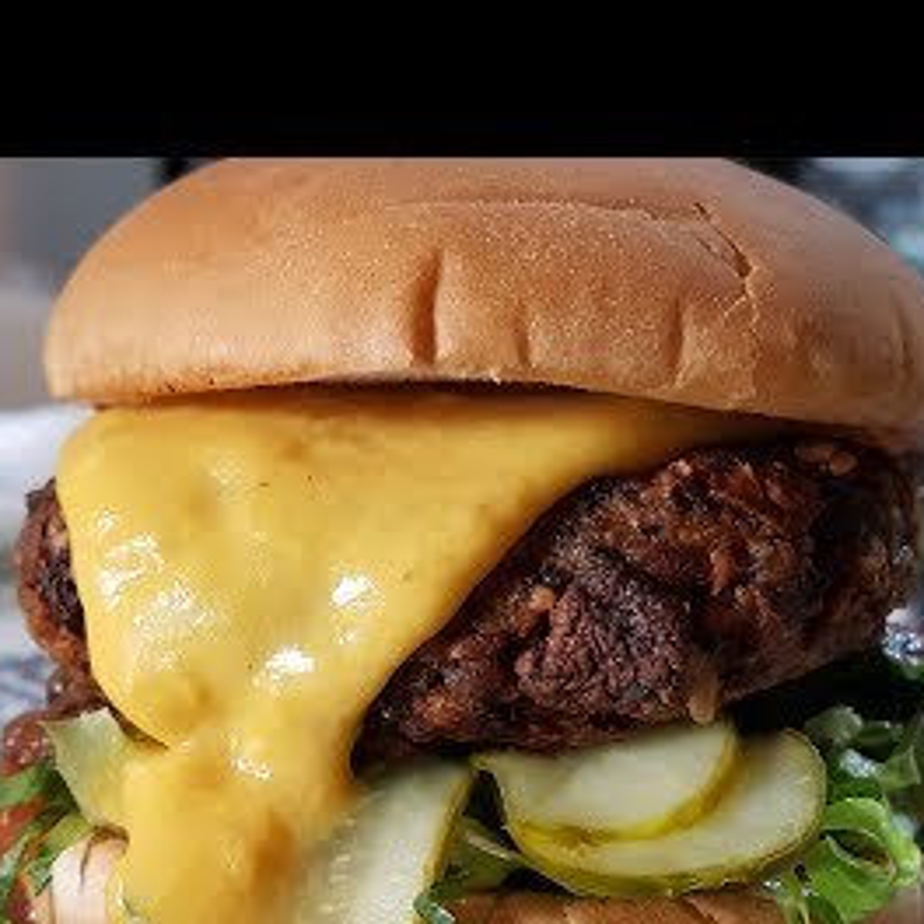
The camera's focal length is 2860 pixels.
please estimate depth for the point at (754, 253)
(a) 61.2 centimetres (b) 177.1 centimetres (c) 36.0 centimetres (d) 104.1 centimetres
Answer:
c
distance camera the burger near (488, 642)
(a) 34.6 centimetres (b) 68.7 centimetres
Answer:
a
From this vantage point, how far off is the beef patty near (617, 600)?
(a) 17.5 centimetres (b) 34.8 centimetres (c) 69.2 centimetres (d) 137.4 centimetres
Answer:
b
